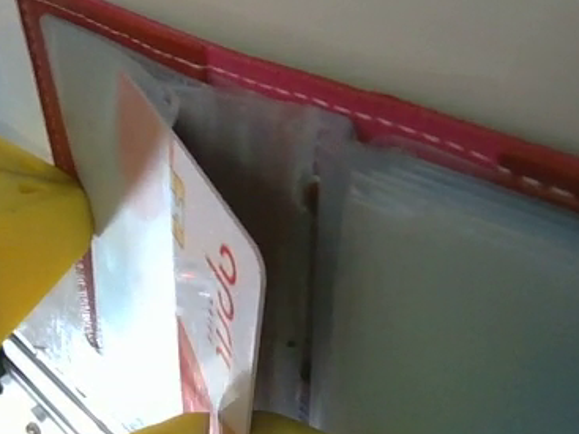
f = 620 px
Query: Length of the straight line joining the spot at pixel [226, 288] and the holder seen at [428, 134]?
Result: approx 1.4 inches
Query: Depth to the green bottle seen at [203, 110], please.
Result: I can't see the green bottle here.
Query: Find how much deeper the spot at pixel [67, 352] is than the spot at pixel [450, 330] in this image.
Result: by 4.9 inches
